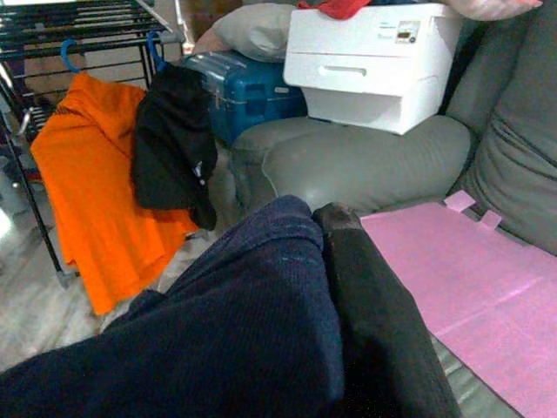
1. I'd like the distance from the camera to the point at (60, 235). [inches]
Estimated at 28.8 inches.
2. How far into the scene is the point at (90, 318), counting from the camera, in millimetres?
The point at (90, 318) sits about 1135 millimetres away.
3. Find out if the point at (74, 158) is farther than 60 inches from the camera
No.
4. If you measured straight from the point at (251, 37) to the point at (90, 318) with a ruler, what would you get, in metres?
They're about 0.999 metres apart.
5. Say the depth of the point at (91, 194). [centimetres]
Its depth is about 77.3 centimetres.
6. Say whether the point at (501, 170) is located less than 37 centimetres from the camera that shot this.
No.
